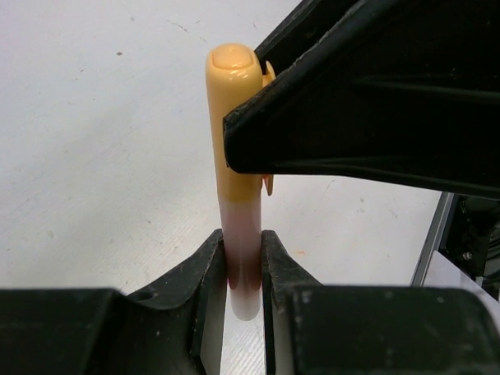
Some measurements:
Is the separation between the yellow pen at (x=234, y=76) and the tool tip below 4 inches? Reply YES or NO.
YES
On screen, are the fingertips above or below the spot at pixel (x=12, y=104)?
below
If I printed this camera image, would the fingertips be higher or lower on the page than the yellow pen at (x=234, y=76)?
lower
